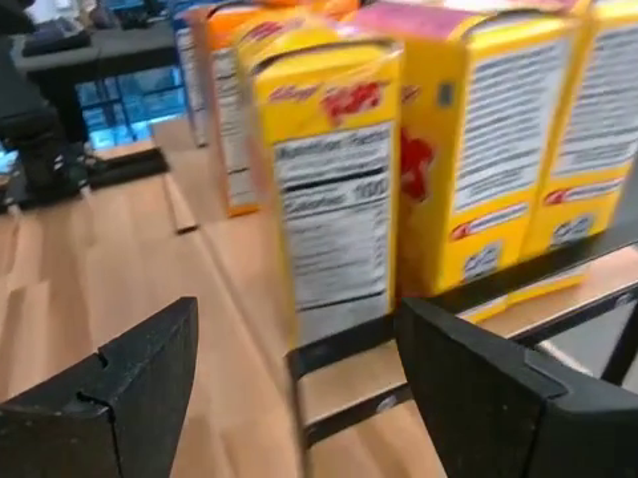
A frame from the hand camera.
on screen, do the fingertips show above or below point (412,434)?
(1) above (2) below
1
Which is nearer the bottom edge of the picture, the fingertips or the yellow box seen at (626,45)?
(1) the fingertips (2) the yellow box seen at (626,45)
1
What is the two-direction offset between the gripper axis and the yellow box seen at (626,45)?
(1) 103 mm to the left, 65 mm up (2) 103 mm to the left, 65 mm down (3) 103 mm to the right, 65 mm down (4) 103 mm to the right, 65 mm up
4
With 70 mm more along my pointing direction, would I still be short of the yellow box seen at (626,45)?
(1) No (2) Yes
1
